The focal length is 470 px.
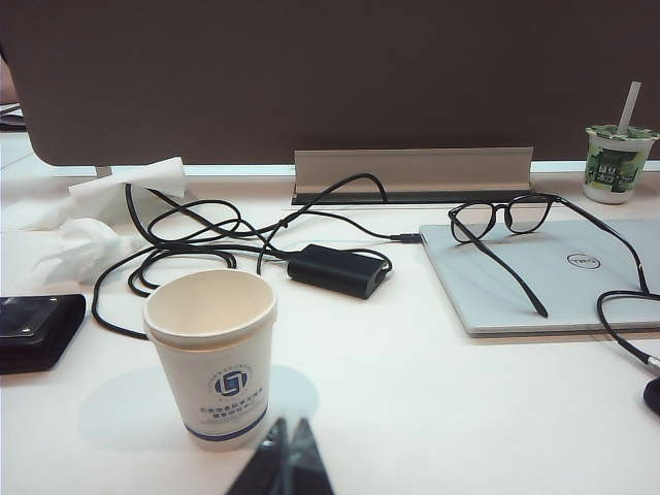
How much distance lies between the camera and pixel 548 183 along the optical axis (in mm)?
749

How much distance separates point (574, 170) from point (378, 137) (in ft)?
1.135

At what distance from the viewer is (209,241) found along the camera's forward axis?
559 mm

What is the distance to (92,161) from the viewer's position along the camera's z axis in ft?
2.514

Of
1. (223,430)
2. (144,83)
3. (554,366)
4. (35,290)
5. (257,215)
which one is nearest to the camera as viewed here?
(223,430)

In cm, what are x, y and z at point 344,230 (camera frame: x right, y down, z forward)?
(0.8, -2.3, 58.9)

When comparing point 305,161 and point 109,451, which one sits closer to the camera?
point 109,451

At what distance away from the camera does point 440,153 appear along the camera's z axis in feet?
2.386

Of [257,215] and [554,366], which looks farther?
[257,215]

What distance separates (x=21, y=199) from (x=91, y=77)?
20.7cm

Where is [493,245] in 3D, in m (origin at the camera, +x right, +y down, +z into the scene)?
(0.170, -0.003, 0.516)

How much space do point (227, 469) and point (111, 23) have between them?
63.7 centimetres

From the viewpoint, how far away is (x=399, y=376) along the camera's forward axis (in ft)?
1.148

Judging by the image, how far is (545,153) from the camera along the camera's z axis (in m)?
0.768

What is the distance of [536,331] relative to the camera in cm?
39.2

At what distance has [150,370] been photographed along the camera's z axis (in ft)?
1.175

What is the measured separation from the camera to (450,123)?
0.740 meters

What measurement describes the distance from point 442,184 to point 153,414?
0.556m

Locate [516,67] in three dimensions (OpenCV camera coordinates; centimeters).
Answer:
(26.4, -27.0, 70.1)

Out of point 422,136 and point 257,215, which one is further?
point 422,136

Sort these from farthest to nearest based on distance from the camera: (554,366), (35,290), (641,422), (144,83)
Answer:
(144,83), (35,290), (554,366), (641,422)

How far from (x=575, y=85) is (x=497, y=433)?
0.610 metres

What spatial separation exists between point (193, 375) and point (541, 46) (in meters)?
0.679
